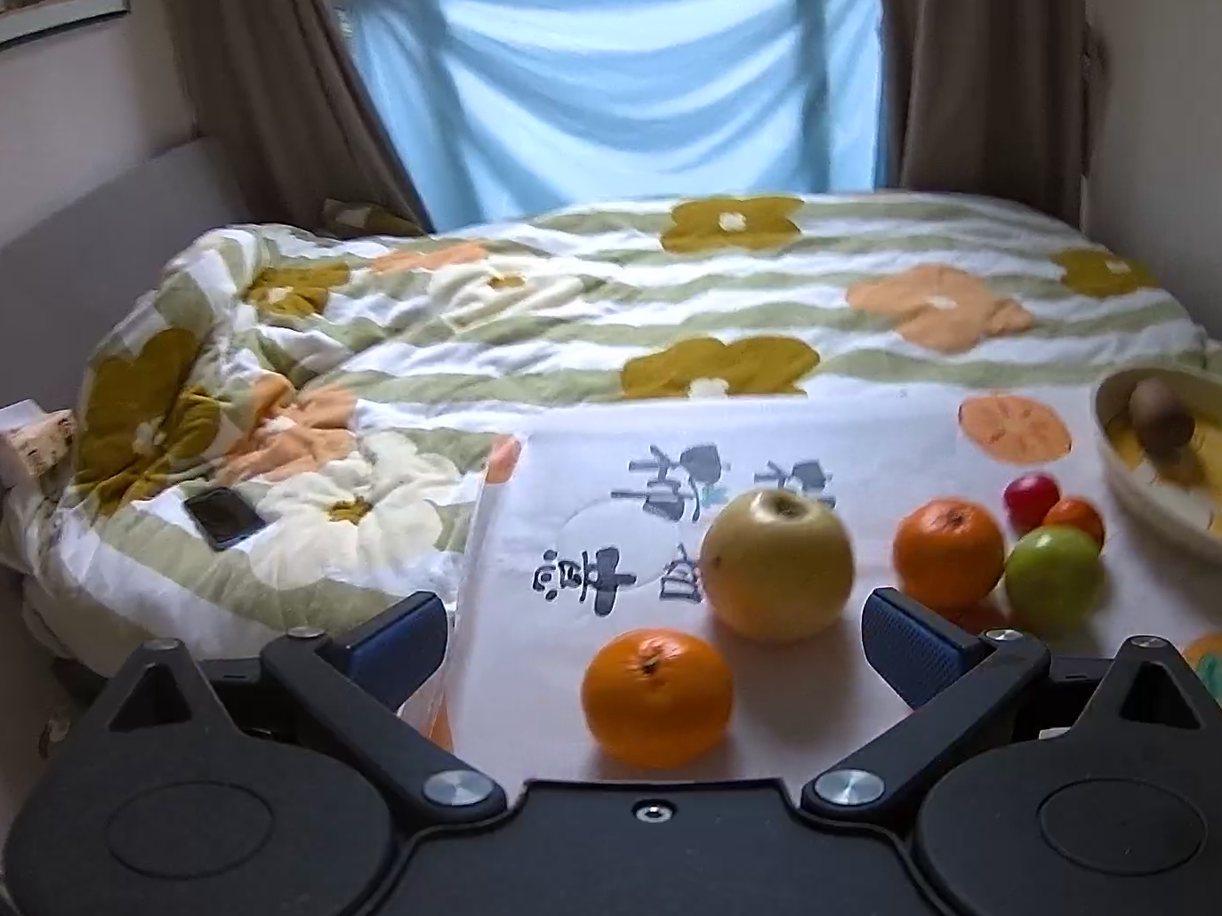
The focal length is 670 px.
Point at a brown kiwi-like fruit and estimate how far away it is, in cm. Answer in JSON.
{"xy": [1161, 418], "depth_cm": 35.2}
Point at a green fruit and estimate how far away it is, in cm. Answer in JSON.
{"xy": [1053, 566], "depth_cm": 26.7}
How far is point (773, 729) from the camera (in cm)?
27.0
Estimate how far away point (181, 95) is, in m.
1.188
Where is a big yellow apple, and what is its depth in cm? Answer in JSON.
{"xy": [776, 554], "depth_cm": 28.4}
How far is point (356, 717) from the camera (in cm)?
7.4
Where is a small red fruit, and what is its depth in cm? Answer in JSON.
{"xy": [1033, 494], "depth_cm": 33.6}
